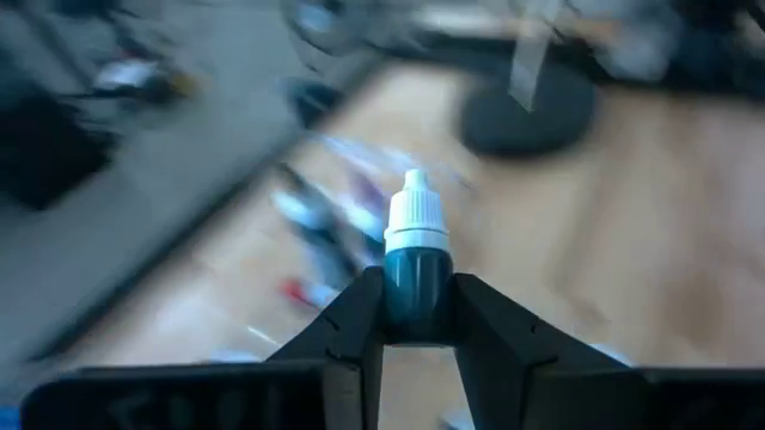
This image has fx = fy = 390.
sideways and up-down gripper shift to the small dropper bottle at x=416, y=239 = 0.002 meters left, 0.017 meters up
